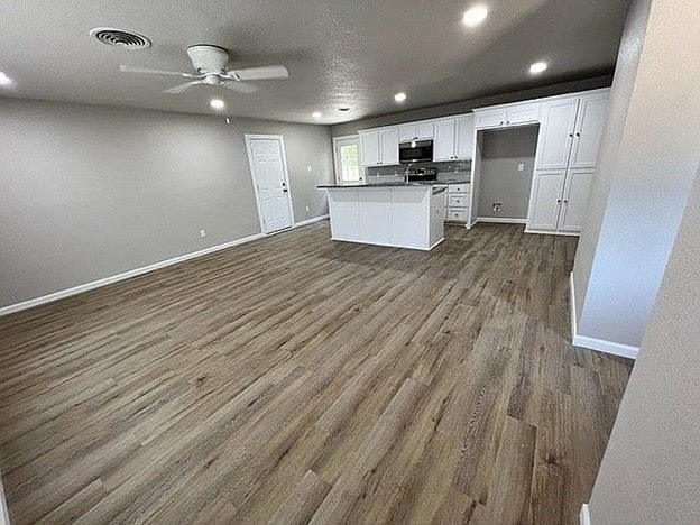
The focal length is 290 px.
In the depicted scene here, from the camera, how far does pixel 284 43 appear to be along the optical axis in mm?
2535

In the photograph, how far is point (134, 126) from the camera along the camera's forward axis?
4.45 m

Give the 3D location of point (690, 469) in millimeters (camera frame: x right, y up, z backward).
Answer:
(739, -449, -622)

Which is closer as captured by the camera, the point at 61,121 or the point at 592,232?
the point at 592,232

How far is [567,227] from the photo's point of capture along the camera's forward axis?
490cm

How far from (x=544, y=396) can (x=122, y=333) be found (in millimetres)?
3715

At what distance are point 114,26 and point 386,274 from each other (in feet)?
11.1

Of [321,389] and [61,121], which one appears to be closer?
[321,389]

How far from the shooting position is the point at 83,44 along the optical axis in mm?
2242

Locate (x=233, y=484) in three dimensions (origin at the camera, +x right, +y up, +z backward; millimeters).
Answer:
(-577, -1102, -1426)

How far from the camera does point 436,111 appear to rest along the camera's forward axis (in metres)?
6.30

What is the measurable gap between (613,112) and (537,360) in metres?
2.25

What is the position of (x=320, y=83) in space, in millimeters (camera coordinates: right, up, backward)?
(-399, 2400, -3846)

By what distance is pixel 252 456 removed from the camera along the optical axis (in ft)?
5.12

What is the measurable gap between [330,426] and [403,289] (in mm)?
1950

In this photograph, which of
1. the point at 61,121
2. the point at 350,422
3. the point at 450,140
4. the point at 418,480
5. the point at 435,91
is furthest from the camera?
the point at 450,140

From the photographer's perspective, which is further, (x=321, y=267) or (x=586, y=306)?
(x=321, y=267)

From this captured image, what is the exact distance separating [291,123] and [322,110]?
1.55m

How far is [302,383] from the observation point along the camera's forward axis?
2.06m

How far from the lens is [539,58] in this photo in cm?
348

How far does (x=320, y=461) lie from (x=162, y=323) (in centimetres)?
245

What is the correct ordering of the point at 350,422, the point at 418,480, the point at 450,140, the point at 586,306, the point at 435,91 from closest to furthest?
1. the point at 418,480
2. the point at 350,422
3. the point at 586,306
4. the point at 435,91
5. the point at 450,140

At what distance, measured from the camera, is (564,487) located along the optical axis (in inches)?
51.3
